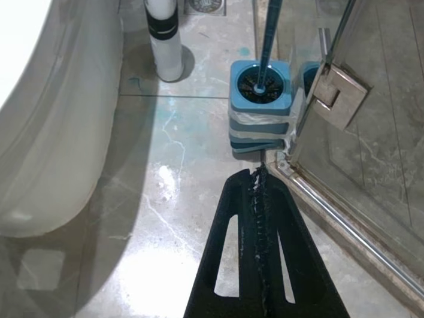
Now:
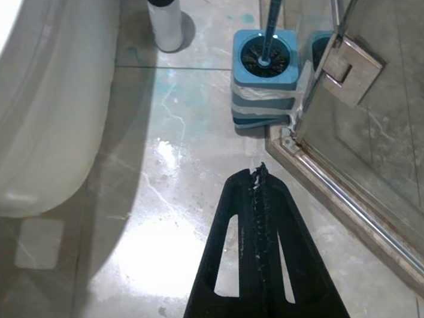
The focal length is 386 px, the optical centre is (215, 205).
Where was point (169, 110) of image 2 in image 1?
[170, 135]
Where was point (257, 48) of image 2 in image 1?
[252, 77]
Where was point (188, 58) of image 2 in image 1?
[188, 88]
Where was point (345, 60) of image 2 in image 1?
[333, 86]
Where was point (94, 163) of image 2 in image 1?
[97, 186]
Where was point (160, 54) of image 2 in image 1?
[162, 84]
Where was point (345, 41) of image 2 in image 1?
[332, 69]
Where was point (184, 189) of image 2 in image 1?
[183, 210]
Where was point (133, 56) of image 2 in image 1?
[136, 86]
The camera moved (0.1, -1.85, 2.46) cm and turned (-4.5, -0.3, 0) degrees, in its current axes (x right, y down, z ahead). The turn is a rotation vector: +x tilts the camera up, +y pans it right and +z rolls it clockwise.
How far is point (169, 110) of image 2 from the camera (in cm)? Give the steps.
Match in image 1: (170, 135)
Lens distortion: small
Without the rotation = (170, 135) rotated by (4.5, 0.3, 0) degrees = (171, 103)
Shift in y = 103 − 110 = -7 px, too small to triangulate
Depth ≈ 75.8 cm
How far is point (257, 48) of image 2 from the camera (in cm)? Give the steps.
Match in image 1: (252, 77)
Lens distortion: small
Without the rotation = (252, 77) rotated by (4.5, 0.3, 0) degrees = (255, 42)
Shift in y = 42 − 48 = -6 px, too small to triangulate
Depth ≈ 61.6 cm
